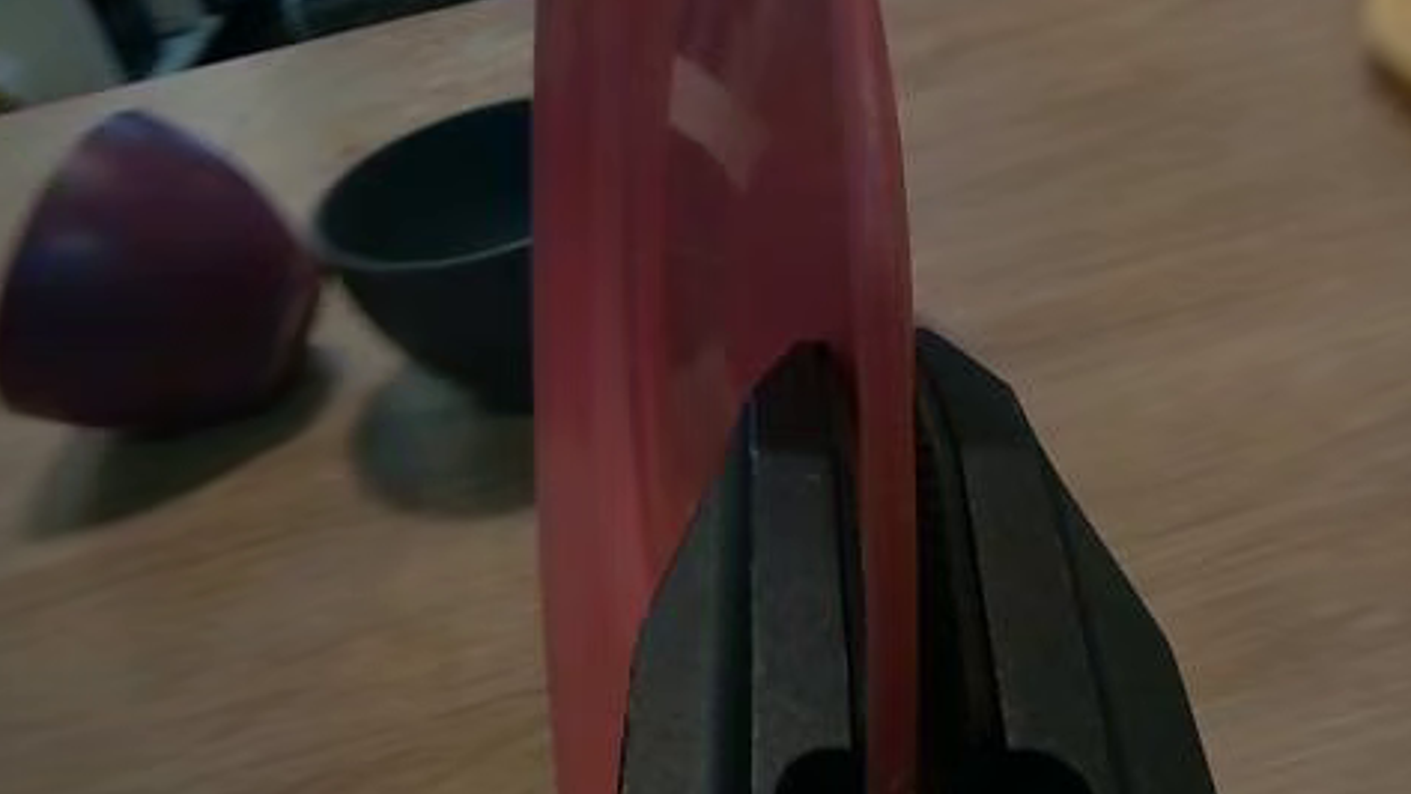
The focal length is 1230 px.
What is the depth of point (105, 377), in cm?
30.7
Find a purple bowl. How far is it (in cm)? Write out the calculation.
Location: (159, 297)
Endpoints: (19, 245), (309, 325)
Apparent size = √((309 - 19)² + (325 - 245)²) = 301 px
Physical size ≈ 7.6 cm
Depth = focal length · physical size / apparent size = 1230 · 7.6 / 301 = 31.1 cm
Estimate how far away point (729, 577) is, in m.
0.075
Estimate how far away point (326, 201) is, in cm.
32.6
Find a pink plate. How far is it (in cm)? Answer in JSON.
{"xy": [669, 73], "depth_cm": 16.9}
